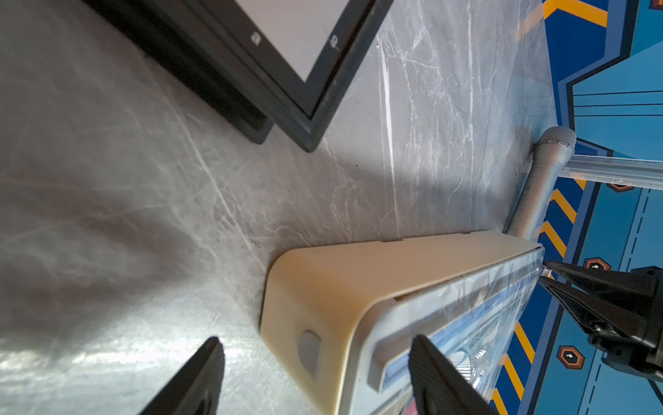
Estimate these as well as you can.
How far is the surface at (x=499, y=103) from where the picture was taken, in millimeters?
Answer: 310 mm
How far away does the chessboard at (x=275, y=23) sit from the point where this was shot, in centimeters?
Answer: 7.2 cm
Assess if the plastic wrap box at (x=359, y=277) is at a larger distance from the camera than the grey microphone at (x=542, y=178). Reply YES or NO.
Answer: NO
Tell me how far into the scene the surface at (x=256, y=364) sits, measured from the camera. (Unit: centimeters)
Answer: 14.4 cm
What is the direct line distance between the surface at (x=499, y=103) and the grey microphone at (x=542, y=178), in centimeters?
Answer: 18.9 cm
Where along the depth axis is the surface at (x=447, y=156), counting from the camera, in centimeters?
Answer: 24.7 cm
